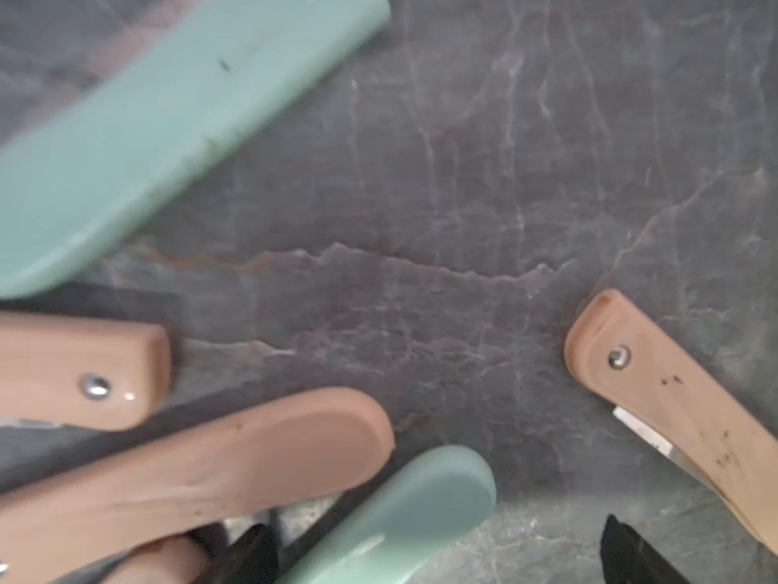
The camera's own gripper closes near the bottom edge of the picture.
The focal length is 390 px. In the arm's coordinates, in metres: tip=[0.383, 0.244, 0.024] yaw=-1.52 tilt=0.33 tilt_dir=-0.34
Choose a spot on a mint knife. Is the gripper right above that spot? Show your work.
Mint knife: at (377, 531)
Going straight down, the gripper lands at: (435, 548)
Offset right in the image ≈ -0.015 m
Offset up in the image ≈ 0.007 m
Image right, in the arm's axes = (cos(yaw), sin(yaw)) = (cos(-1.52), sin(-1.52)) = (0.051, -0.999)
Image up, in the arm's axes = (-sin(yaw), cos(yaw)) = (0.999, 0.051)
Move = offset right × image right + offset up × image up = -0.015 × (0.051, -0.999) + 0.007 × (0.999, 0.051) = (0.006, 0.015) m
Goal = tip + move = (0.383, 0.244) + (0.006, 0.015) = (0.389, 0.259) m
Distance to move = √(0.006² + 0.015²) = 0.016 m
Lined up (within 0.02 m)? 0.016 < 0.02, so yes
